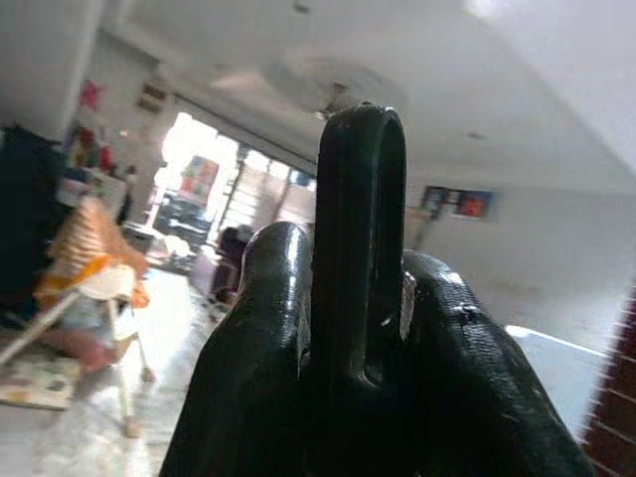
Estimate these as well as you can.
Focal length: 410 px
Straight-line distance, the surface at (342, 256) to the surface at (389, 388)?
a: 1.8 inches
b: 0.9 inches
b
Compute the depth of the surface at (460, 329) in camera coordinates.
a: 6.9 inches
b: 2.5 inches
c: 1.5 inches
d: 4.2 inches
b
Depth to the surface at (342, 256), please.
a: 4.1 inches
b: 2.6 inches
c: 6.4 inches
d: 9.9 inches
b
